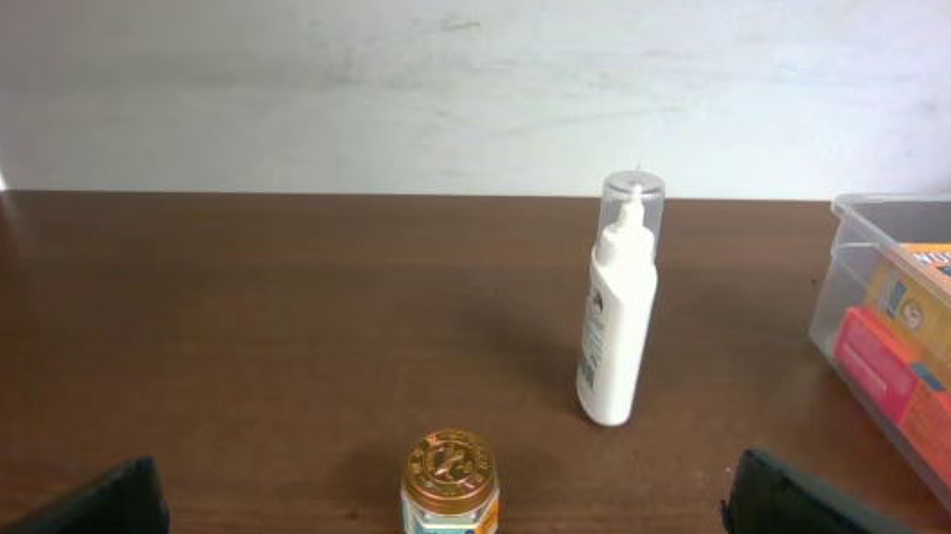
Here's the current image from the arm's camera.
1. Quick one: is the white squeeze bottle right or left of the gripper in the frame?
Right
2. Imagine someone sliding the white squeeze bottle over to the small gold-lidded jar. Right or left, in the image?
Left
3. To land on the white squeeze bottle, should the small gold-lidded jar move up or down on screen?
Up
